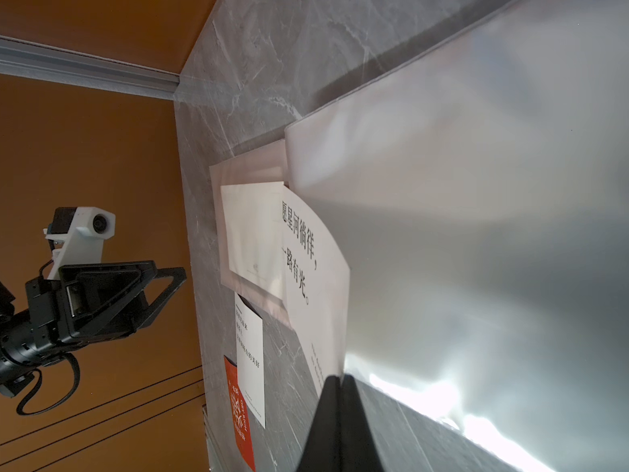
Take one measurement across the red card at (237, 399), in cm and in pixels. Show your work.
Physical size ≈ 15.2 cm
Opposite edges: (232, 362), (246, 462)
Size in pixels = √((246 - 232)² + (462 - 362)²) = 101 px
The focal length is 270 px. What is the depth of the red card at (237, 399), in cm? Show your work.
Depth = focal length × physical size / size in pixels = 270 × 15.2 / 101 = 40.6 cm
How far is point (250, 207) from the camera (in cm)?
25.6
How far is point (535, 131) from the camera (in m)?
0.081
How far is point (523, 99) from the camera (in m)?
0.082
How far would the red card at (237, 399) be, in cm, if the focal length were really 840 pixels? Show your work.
Depth = focal length × physical size / size in pixels = 840 × 15.2 / 101 = 126.4 cm
